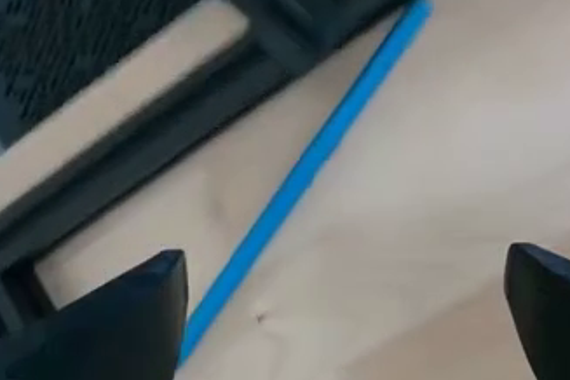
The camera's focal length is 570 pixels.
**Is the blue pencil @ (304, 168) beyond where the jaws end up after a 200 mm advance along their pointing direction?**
Nope

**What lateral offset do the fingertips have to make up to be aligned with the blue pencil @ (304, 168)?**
Left 6 mm

